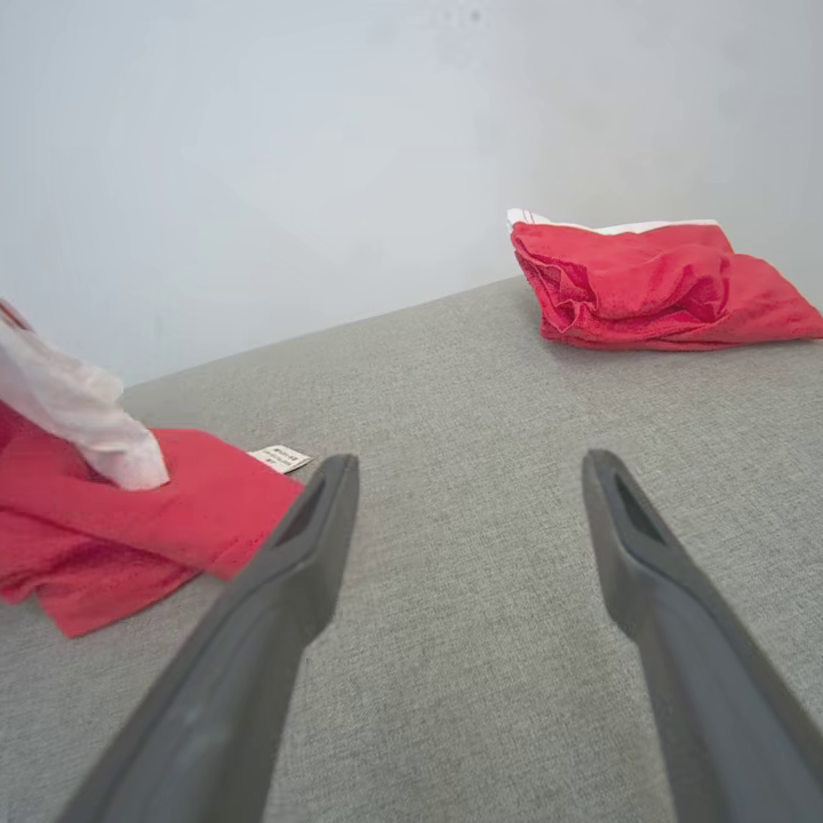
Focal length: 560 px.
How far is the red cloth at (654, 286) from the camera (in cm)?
32.9
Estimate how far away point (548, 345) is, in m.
0.348
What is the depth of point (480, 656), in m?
0.186
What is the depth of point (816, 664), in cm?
16.9
